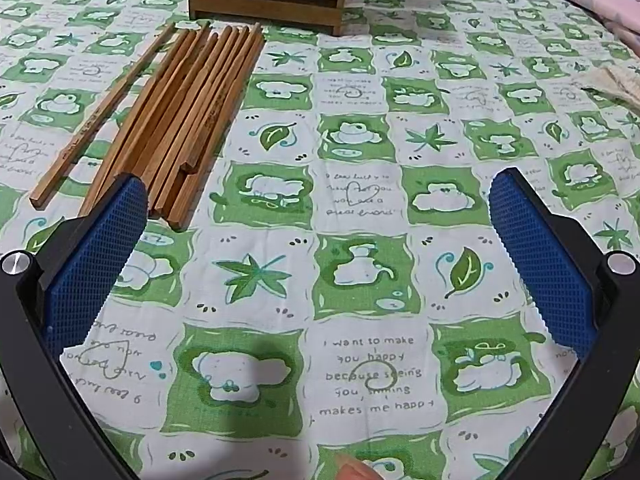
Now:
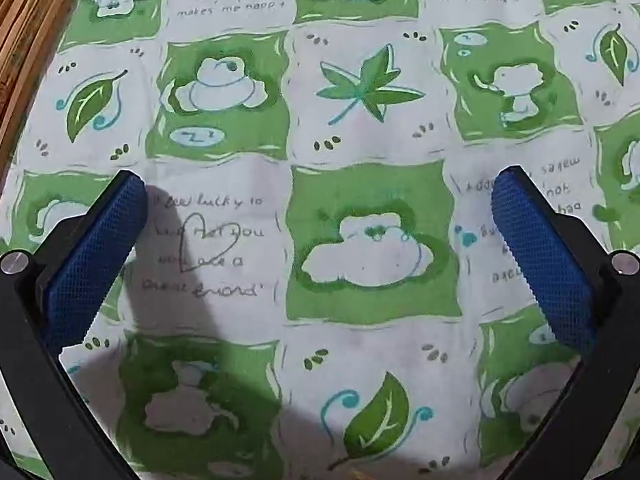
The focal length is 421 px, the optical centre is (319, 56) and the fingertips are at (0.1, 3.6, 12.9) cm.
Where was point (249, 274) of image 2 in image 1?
[386, 205]
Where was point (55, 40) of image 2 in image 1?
[237, 103]
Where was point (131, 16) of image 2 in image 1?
[291, 99]
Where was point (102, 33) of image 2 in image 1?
[273, 104]
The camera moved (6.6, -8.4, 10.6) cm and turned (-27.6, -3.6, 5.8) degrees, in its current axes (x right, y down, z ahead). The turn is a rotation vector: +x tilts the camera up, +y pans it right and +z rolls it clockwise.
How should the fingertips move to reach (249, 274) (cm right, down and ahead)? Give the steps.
In image 1: (386, 205)
Lens distortion: large, but it mostly cancels out here
Without the rotation = (386, 205) rotated by (27.6, 3.6, -5.8) degrees = (414, -12)
Shift in y = -12 - 274 = -286 px
Pixels from centre = -12 - 56 = -68 px
Depth = (focal length * move down - pixels from centre * move ahead) / shift = (421 * (-8.4) - (-68) * 10.6) / (-286) = (-3536.4 - (-720.8)) / (-286) = -2815.6 / (-286) = 9.8 cm
Right of the camera ~ -1.8 cm
Down from the camera ~ 5.7 cm
Offset = (right, down, depth) - fingertips = (-1.8, 5.7, 9.8) - (0.1, 3.6, 12.9) = (-1.9, 2.1, -3.1) cm
Between the fingers? maybe
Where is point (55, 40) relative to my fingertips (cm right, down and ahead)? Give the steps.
In image 1: (237, 103)
Lens distortion: too large to triangulate
Depth by eye ~ 14.2 cm
Right of the camera ~ -10.4 cm
Down from the camera ~ -0.6 cm
Offset = (right, down, depth) - fingertips = (-10.4, -0.6, 14.2) - (0.1, 3.6, 12.9) = (-10.5, -4.2, 1.3) cm
Between the fingers? no
